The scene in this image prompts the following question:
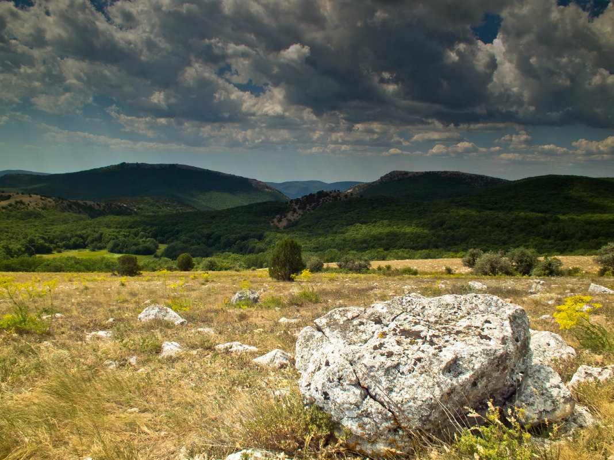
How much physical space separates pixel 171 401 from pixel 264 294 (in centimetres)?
834

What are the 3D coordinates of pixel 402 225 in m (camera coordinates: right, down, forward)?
(24.16, -1.16, 71.31)

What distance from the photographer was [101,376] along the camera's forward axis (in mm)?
3854

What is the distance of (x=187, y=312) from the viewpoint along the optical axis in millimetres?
7875

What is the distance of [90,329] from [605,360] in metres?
8.80

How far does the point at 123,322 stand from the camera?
21.6 feet

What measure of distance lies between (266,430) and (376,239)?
2444 inches

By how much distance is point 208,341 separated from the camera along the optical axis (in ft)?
17.4

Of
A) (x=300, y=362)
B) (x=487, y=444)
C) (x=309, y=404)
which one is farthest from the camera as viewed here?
(x=300, y=362)

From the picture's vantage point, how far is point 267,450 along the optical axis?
2.44m

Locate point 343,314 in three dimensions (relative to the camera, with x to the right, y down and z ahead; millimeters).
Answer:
(466, 1078, 3604)

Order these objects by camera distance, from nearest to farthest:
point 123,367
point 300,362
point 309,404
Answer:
point 309,404 < point 300,362 < point 123,367

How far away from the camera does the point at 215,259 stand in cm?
4534

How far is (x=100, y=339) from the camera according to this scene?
17.5 feet

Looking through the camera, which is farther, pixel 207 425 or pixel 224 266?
pixel 224 266

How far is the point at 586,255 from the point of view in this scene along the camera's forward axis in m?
27.9

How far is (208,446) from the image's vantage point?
101 inches

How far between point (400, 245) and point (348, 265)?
2641 centimetres

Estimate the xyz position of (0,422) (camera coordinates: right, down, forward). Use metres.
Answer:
(-2.93, 1.85, 2.70)

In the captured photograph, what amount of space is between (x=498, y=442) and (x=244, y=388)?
258 cm

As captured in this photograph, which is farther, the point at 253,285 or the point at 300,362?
the point at 253,285

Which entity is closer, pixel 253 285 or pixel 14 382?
pixel 14 382

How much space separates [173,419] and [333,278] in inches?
630
